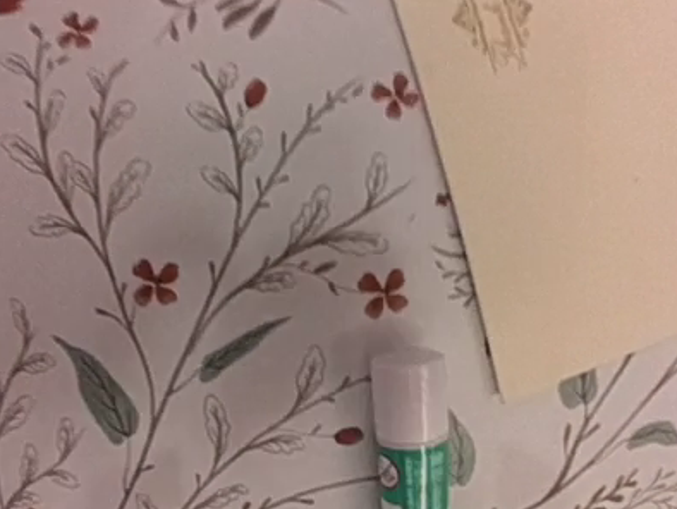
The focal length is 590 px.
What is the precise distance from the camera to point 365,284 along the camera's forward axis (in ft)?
0.523

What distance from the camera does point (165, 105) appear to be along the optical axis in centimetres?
15.2

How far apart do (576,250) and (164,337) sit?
0.398 feet

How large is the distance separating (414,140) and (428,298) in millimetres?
44

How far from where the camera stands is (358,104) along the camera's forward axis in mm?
157

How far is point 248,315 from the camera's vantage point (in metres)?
0.157

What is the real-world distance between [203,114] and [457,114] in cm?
7.0

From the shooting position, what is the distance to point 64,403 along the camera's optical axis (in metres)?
0.152

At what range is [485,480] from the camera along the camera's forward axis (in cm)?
16.6

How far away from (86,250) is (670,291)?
0.178 meters

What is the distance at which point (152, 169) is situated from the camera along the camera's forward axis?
0.152 metres

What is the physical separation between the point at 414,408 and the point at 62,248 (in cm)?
10.4

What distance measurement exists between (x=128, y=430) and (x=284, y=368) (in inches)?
1.93

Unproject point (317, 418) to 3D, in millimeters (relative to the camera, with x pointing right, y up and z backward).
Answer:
(-6, -46, -160)

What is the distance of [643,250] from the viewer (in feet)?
0.549

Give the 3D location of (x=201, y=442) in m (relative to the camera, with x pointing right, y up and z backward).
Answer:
(-0.039, -0.053, -0.157)

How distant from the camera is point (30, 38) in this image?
0.147m

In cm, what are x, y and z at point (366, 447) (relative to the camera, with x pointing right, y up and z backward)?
(0.8, -5.5, -16.2)
